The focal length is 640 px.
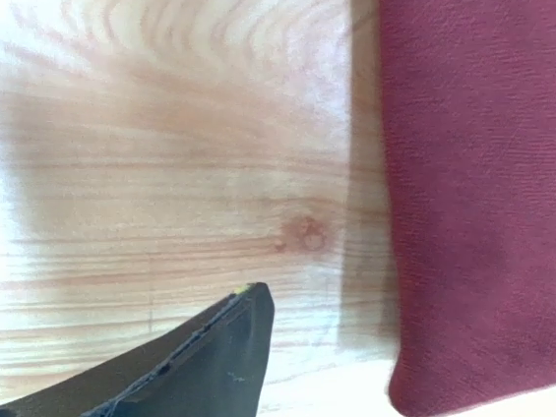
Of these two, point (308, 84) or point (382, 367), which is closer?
point (308, 84)

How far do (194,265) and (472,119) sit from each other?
85 millimetres

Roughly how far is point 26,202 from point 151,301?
0.037m

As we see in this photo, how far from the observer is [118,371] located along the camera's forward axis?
100 mm

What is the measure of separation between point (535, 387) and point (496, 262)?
46mm

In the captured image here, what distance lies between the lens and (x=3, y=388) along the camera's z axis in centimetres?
17.1

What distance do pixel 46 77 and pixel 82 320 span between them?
59mm

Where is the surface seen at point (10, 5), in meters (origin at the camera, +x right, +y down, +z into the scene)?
(-0.054, -0.043, 0.150)

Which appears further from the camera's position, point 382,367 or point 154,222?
point 382,367

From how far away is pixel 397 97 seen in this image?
169 millimetres

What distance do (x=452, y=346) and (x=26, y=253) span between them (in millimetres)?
115

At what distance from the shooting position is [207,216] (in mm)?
170

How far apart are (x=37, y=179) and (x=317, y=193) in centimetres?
6.5

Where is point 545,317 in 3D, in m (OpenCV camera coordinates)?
(0.085, 0.035, 0.191)

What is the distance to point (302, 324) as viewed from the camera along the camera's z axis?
184 mm

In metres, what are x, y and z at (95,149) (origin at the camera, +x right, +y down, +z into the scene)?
(-0.041, -0.013, 0.161)

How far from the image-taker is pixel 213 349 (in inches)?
4.46

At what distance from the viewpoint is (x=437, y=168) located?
17.5 cm

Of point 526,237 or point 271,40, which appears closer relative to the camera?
point 271,40

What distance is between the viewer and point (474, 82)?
0.172 metres

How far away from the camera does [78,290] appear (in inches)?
6.64
